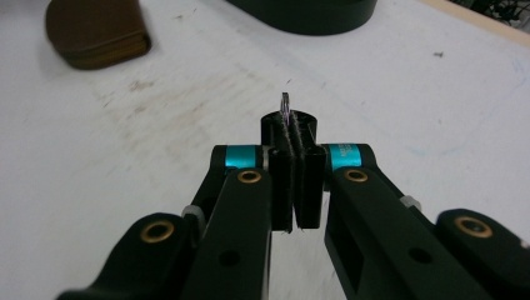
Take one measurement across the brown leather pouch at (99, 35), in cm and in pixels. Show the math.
True size: about 8.9 cm
Endpoints: (48, 35), (148, 35)
Apparent size = 148 - 48 = 100 px
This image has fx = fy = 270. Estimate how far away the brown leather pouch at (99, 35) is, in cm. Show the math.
Distance = focal length * true size / apparent size = 270 * 8.9 / 100 = 24.0 cm
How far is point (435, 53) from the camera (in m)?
0.27
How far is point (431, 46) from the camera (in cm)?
27.4
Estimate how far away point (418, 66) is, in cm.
25.5
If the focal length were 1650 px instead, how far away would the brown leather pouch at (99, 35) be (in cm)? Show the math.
Distance = focal length * true size / apparent size = 1650 * 8.9 / 100 = 146.8 cm
